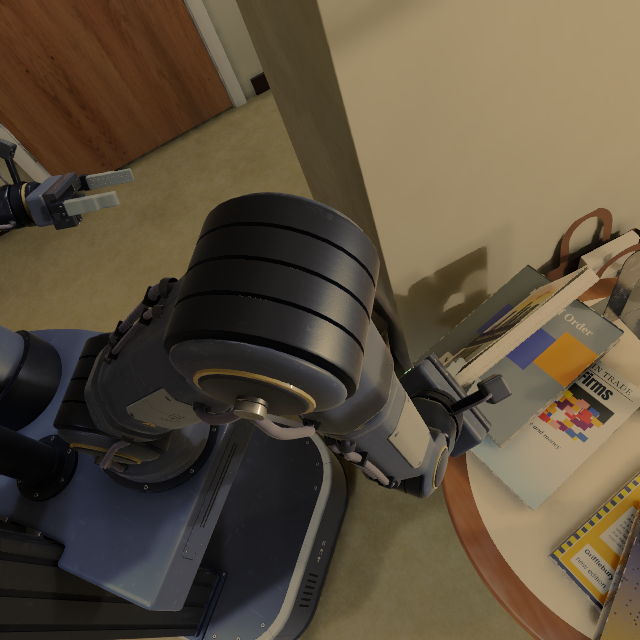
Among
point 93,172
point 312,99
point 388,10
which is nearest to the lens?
point 388,10

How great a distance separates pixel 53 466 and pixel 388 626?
84.9 cm

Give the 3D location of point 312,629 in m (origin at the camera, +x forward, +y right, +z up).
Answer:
(1.210, -0.017, -0.709)

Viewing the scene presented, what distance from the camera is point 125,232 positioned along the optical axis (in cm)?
202.6

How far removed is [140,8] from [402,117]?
1565 millimetres

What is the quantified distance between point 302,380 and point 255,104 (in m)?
2.201

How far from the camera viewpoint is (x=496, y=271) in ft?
3.614

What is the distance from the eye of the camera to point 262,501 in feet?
3.696

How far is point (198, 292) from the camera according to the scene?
0.228 meters

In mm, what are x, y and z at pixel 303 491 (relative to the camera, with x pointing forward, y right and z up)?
(1115, -35, -362)

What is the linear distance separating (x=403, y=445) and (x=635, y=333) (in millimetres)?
673

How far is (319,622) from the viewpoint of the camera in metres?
1.214

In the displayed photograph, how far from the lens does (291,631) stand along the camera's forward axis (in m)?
1.083

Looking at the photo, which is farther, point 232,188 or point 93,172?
point 93,172

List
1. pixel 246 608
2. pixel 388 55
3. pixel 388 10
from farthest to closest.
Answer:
pixel 246 608 > pixel 388 55 > pixel 388 10

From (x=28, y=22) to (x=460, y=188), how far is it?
64.37 inches

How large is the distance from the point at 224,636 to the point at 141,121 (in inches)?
73.06

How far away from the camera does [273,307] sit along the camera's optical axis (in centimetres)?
21.6

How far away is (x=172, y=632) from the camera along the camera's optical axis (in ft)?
3.073

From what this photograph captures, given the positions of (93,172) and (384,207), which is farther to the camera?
(93,172)

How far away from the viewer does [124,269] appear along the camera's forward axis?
1.930m

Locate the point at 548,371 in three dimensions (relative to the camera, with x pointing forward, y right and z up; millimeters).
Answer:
(830, 359, -81)
